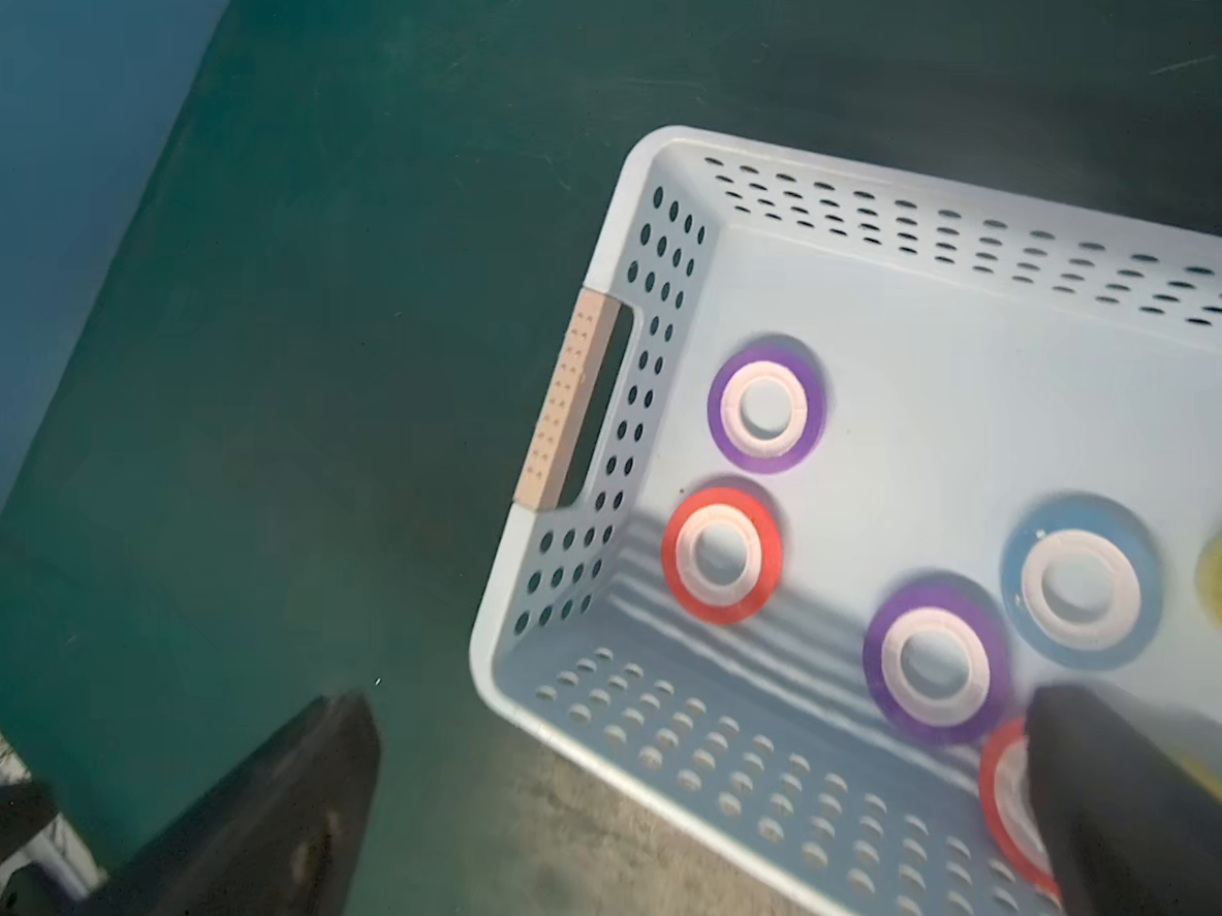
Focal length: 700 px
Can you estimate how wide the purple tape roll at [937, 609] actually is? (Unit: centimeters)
5.5 centimeters
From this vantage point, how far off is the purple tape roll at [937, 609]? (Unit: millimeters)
278 millimeters
